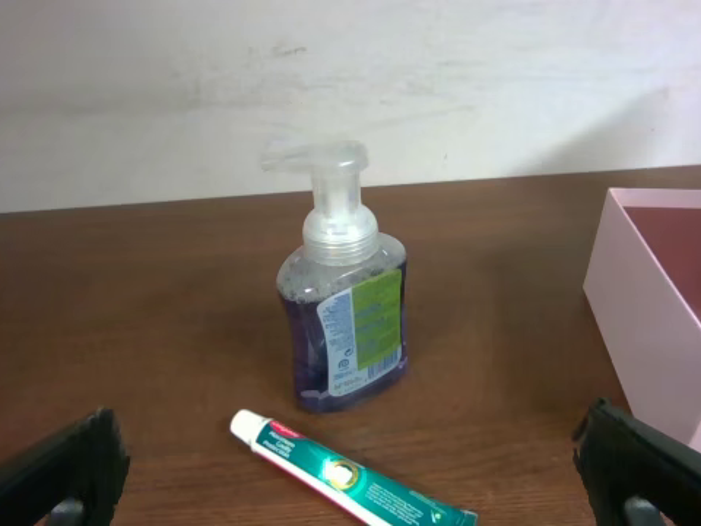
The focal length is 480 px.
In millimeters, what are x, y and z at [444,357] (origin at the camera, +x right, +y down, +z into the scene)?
(68, 69, 344)

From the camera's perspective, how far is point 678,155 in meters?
0.614

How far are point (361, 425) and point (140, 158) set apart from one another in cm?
45.4

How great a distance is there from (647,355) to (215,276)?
35.5 cm

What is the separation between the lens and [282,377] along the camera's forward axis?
0.336 meters

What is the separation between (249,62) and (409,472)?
1.510 ft

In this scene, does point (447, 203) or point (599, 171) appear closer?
point (447, 203)

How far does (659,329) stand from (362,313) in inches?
6.34

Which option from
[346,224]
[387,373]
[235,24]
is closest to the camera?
[346,224]

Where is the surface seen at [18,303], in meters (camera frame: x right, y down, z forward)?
(-0.305, 0.037, 0.435)

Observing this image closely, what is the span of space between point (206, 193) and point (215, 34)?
7.50 inches

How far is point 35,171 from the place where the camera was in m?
0.587

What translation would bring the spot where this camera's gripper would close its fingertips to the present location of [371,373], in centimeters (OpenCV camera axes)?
(1.3, 3.6, 20.6)

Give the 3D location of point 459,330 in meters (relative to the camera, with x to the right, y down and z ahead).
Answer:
(0.085, 0.053, 0.368)

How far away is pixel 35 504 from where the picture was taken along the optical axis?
0.230 ft

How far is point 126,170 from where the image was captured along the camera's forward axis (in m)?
0.591

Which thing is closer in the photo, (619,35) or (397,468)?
(397,468)

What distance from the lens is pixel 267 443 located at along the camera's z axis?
0.887ft

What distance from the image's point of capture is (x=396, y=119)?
0.575m

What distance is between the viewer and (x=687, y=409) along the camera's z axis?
21.9 cm

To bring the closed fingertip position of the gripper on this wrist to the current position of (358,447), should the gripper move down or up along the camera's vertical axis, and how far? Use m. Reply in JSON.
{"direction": "down", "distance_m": 0.077}

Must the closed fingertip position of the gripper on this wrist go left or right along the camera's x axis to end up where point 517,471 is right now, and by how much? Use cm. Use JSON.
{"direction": "right", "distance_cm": 9.4}

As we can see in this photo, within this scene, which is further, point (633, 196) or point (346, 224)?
point (633, 196)

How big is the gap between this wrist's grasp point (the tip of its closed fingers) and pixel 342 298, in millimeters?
163

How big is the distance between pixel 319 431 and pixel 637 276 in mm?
213

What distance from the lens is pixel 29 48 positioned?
1.693ft

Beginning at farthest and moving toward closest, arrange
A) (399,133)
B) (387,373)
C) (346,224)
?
(399,133), (387,373), (346,224)
